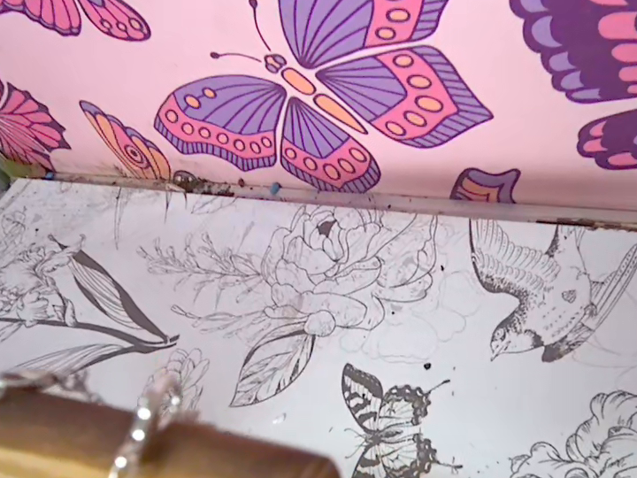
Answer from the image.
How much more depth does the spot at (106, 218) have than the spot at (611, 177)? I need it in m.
0.209
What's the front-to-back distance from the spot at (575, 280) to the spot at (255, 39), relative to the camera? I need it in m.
0.082
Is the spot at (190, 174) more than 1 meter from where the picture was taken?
no
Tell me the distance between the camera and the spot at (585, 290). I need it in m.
0.335
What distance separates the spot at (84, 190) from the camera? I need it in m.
0.621
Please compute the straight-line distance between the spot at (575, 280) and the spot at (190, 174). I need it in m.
0.375
